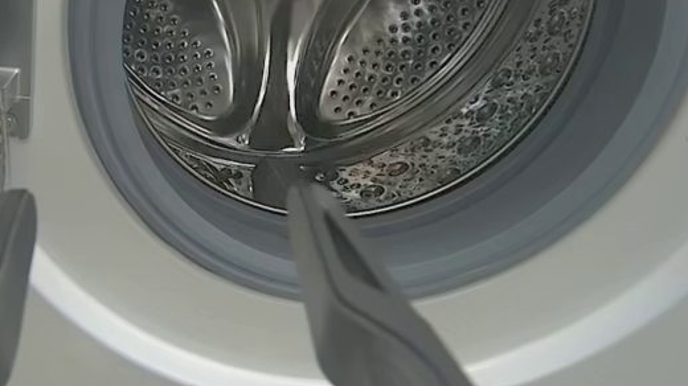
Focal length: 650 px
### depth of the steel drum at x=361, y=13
Approx. 61.9 centimeters.

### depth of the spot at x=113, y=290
Approx. 37.6 centimeters.

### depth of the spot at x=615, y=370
Approx. 47.2 centimeters.

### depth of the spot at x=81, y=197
Approx. 33.6 centimeters.

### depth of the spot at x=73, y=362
Approx. 38.0 centimeters.

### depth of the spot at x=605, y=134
Approx. 40.1 centimeters.

